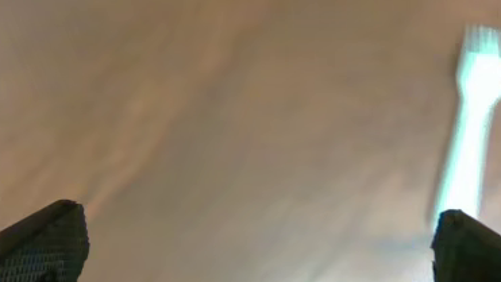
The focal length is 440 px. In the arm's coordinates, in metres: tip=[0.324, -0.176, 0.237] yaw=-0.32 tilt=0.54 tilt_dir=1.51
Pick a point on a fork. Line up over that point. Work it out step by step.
Fork: pixel (486, 61)
Spot straight below the gripper: (305, 153)
Error right in the image ~ 0.134 m
Error up in the image ~ 0.070 m
Image right, in the arm's axes = (cos(yaw), sin(yaw)) = (cos(-0.32), sin(-0.32)) = (0.949, -0.315)
Image up, in the arm's axes = (-sin(yaw), cos(yaw)) = (0.315, 0.949)
Move = error right * image right + error up * image up = 0.134 * (0.949, -0.315) + 0.070 * (0.315, 0.949) = (0.149, 0.024) m
Goal = tip + move = (0.324, -0.176) + (0.149, 0.024) = (0.473, -0.152) m
Distance to move = sqrt(0.149**2 + 0.024**2) = 0.151 m
Lined up already (within 0.02 m)? 0.151 >= 0.02, so no
